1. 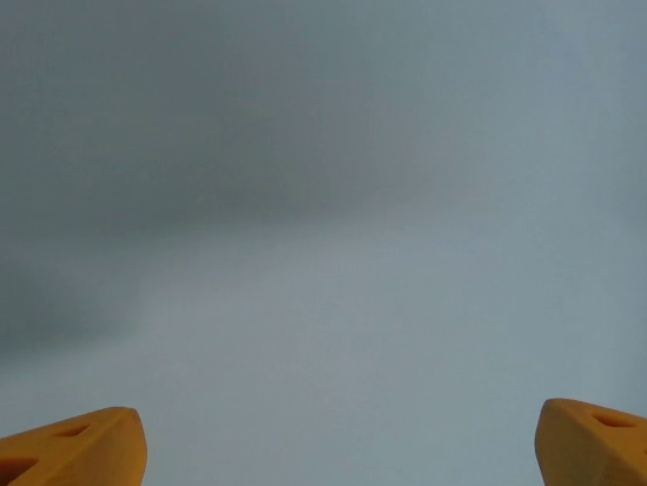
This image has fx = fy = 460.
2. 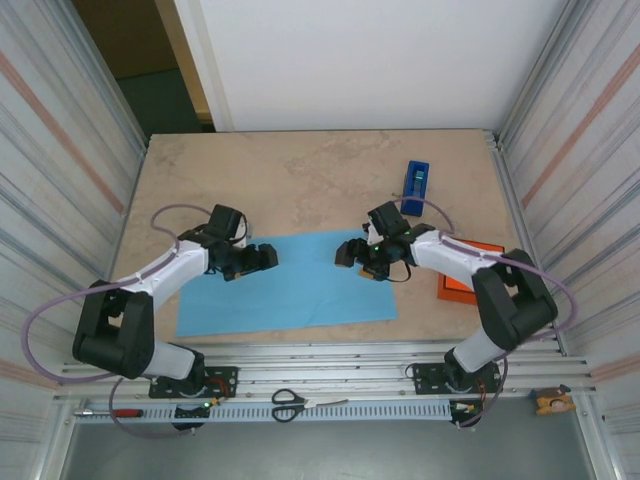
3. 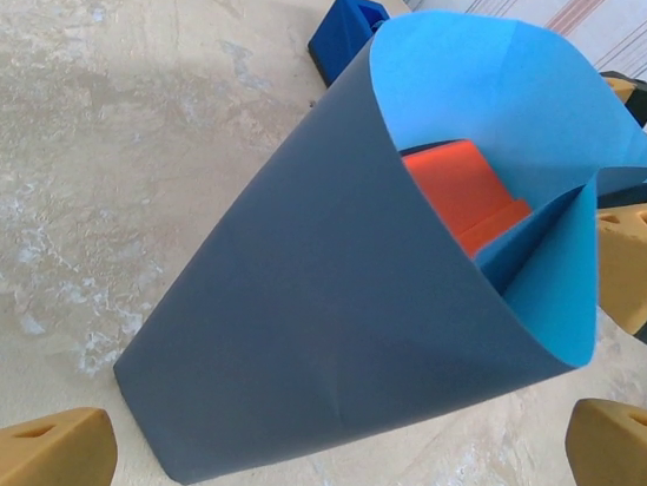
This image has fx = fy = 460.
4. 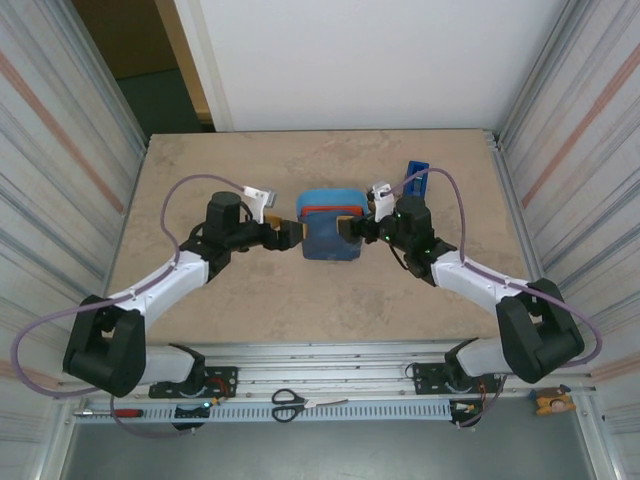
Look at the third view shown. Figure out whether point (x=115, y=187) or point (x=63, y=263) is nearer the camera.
point (x=63, y=263)
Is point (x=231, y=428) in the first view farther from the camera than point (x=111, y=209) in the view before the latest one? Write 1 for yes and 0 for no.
0
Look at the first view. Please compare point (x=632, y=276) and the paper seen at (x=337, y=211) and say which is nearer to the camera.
paper seen at (x=337, y=211)
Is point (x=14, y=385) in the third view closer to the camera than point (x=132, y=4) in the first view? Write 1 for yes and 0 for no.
0
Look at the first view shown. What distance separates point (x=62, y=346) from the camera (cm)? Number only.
11.6
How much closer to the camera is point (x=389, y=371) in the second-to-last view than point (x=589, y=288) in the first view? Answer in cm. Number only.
8.9
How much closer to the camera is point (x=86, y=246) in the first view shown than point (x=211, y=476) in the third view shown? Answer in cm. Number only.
8.7
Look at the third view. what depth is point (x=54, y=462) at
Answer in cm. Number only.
7.7
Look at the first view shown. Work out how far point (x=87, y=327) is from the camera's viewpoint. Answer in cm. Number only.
11.7
